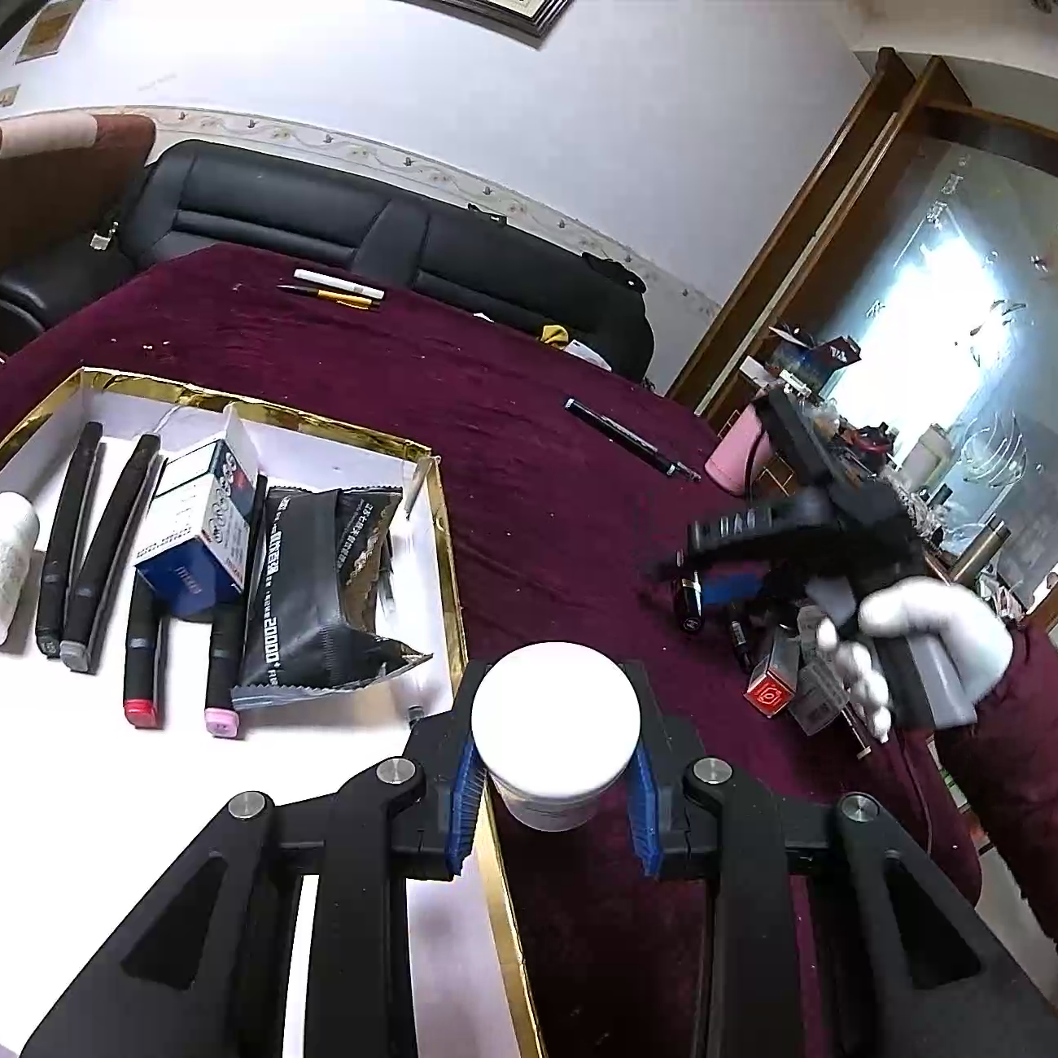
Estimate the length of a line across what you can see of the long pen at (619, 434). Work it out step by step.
True size ≈ 18.4 cm
Opposite edges: (565, 399), (692, 481)
Size in the image = sqrt((692 - 565)^2 + (481 - 399)^2) = 151 px
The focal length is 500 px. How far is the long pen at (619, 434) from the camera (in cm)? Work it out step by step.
Depth = focal length * true size / size in the image = 500 * 18.4 / 151 = 60.9 cm
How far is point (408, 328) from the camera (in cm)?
52.6
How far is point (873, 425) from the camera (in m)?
1.165
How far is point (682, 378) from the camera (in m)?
1.744
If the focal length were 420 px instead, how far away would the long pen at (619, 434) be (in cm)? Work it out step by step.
Depth = focal length * true size / size in the image = 420 * 18.4 / 151 = 51.2 cm
